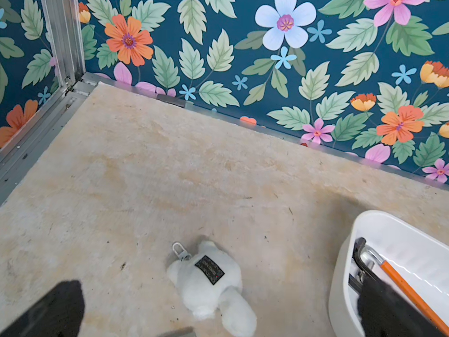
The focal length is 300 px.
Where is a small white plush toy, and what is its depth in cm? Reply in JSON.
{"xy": [203, 275], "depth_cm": 31.2}
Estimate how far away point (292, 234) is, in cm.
41.7
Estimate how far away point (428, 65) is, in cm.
44.7
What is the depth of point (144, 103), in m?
0.531
